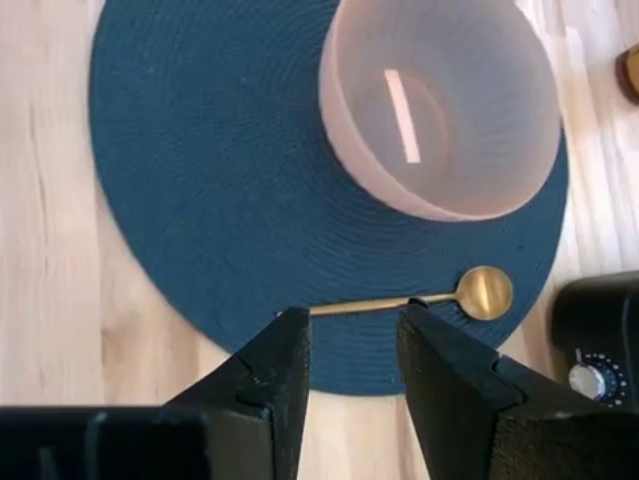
Along the tool's pointing axis, how far past the tip is the gold spoon? Answer in a sentence.
I'd say 19.2 cm.
Say whether the arm needs to shift left or right to align with the gold spoon. Answer in a sentence.
For the gold spoon, it's right.
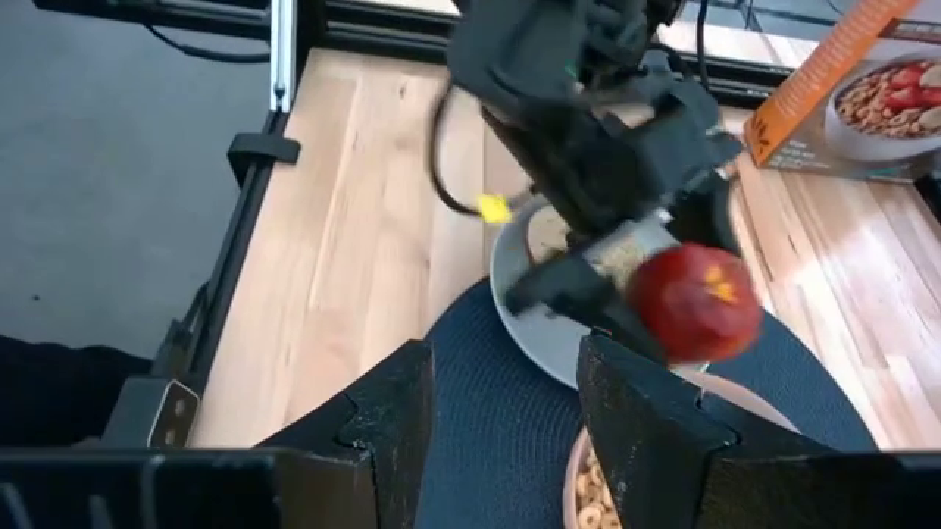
Along the tool's pointing axis, how far past the tip is the plate at (547, 335)? Answer in a sentence.
I'd say 22.7 cm.
Say whether the arm needs to shift left or right to align with the plate at (547, 335). Answer in a sentence.
For the plate at (547, 335), it's right.
